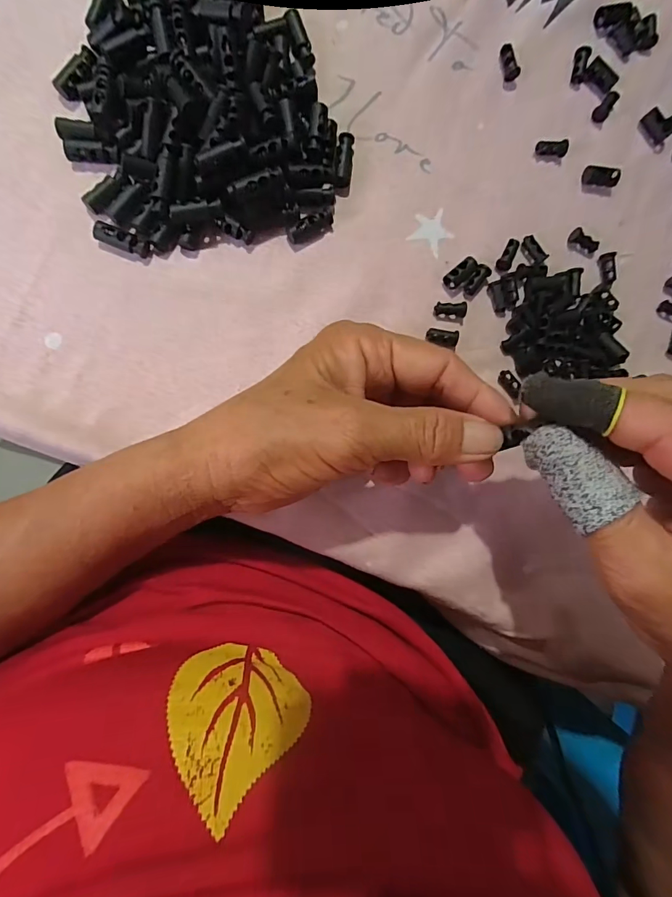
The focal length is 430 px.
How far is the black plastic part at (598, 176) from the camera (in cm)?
24.4
